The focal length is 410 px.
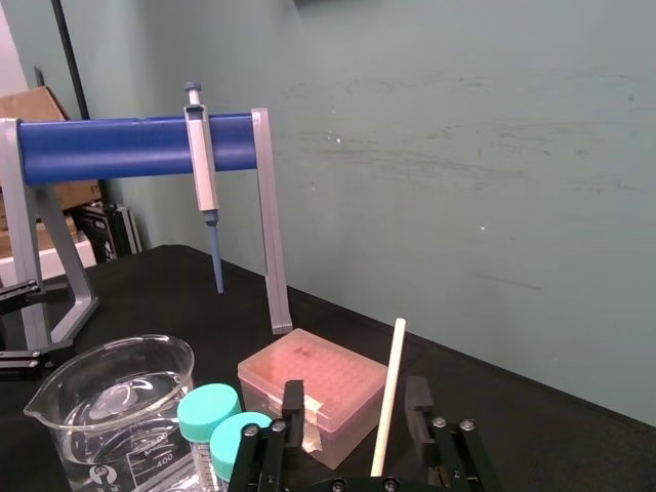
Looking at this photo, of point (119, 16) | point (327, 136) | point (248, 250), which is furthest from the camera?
point (119, 16)

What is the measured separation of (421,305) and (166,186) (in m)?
1.029

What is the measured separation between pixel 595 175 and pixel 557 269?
0.151 metres

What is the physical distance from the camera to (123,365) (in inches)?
11.64

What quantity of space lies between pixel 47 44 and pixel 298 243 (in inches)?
65.39

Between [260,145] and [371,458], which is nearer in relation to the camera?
[371,458]

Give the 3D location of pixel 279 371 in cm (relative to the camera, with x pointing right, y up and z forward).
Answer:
(-4.8, -10.8, 36.5)

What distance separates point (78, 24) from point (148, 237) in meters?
0.838

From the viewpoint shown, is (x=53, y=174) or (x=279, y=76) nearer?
(x=53, y=174)

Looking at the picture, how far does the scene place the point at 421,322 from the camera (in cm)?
84.2

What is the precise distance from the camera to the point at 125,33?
1.296m

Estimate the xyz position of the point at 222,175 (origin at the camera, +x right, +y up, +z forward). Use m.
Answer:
(-0.315, 0.222, 1.166)

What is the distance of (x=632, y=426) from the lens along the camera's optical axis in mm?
353

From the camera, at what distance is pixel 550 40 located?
545 millimetres

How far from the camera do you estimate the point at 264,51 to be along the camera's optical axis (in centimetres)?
90.6

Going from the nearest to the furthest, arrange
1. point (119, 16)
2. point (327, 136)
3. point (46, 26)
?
point (327, 136) < point (119, 16) < point (46, 26)

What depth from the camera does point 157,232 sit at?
1590mm

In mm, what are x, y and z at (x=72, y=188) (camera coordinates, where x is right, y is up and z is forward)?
(-1056, 262, 1627)

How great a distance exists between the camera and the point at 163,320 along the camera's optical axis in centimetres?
56.8

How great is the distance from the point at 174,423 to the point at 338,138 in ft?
2.282

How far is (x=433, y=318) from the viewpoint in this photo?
82.0cm

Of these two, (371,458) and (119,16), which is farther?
(119,16)

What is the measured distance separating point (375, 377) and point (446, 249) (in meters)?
0.451
